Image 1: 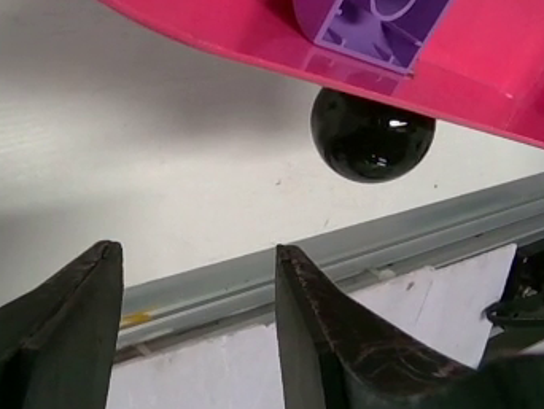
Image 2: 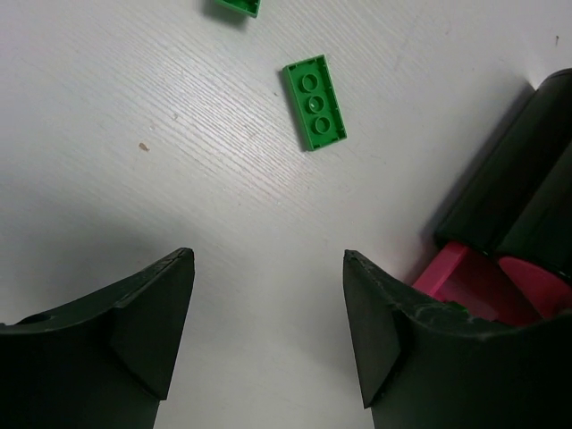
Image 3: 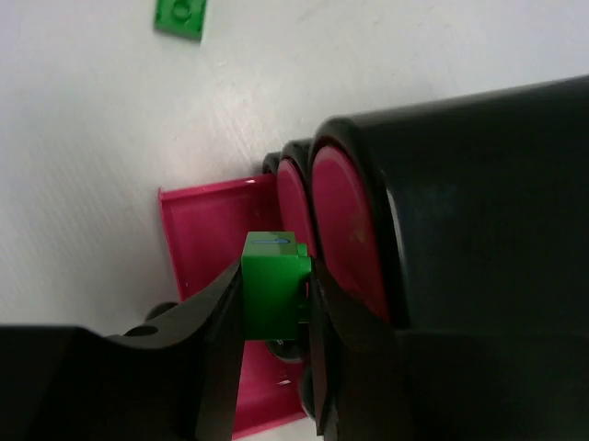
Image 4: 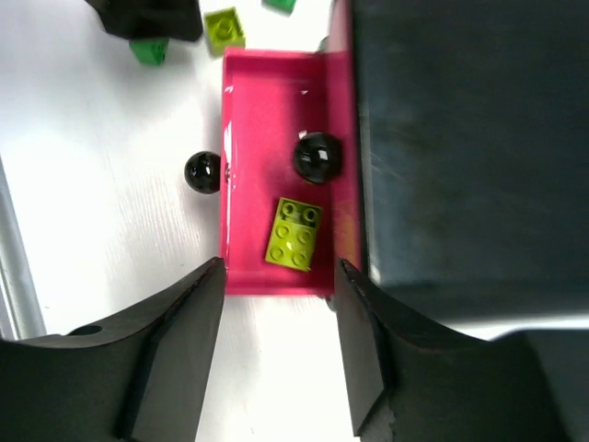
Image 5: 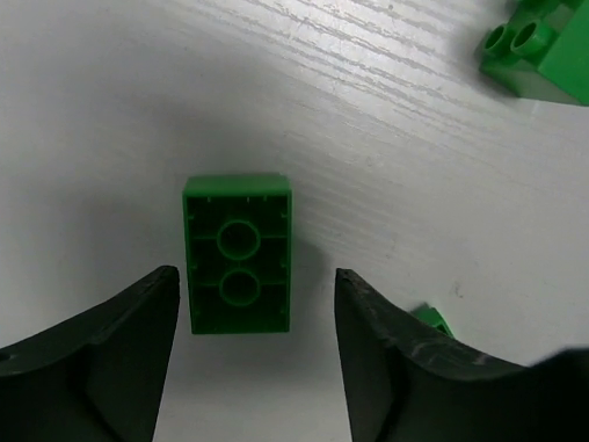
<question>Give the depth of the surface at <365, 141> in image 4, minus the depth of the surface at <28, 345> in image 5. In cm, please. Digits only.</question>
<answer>9.4</answer>
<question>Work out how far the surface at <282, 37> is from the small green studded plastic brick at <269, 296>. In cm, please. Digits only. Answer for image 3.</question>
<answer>22.1</answer>
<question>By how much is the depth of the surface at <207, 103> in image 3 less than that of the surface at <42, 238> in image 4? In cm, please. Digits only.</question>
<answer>7.2</answer>
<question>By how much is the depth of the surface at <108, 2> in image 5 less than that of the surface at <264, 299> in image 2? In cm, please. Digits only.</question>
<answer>15.1</answer>
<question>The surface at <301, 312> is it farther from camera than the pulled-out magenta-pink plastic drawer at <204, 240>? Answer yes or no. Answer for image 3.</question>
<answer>No.</answer>
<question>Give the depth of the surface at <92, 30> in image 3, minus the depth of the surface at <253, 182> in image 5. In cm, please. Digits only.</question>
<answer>9.5</answer>
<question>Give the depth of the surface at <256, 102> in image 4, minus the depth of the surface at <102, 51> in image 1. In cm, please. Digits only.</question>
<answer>4.8</answer>
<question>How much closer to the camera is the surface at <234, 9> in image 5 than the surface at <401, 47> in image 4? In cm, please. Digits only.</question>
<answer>4.1</answer>
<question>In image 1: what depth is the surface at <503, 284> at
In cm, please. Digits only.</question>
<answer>47.9</answer>
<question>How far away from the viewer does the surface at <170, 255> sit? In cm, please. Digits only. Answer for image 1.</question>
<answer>28.6</answer>
